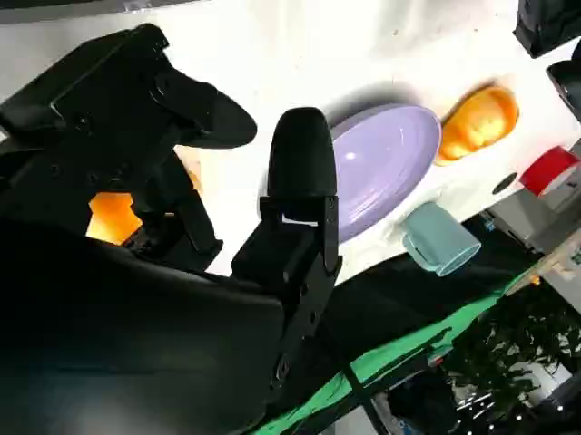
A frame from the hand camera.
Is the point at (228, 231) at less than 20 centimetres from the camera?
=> no
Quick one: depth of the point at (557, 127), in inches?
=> 23.2 inches
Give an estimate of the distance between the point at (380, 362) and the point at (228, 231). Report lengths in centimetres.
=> 81.3 centimetres
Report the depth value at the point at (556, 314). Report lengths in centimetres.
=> 376.3 centimetres
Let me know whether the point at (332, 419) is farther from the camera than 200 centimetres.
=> no
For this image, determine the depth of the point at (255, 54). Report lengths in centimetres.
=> 21.2 centimetres
